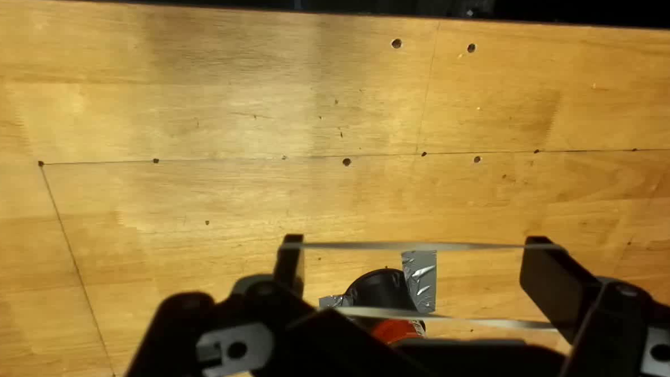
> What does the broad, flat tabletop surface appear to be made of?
Wood
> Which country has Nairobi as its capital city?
Kenya
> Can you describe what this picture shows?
A black gripper with pale bands stretched between its fingers is over a light brown surface marked with thin lines and small dark holes, with a black and orange object and some shiny silver tape below.
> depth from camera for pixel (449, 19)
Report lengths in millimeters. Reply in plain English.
403 mm or so.
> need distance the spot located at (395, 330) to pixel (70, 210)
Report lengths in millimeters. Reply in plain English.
~375 mm
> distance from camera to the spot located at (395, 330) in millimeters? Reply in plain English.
Approximately 486 mm.
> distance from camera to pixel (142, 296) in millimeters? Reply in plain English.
493 mm, roughly.
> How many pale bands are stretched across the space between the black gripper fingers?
There are two pale bands stretched between the fingers.
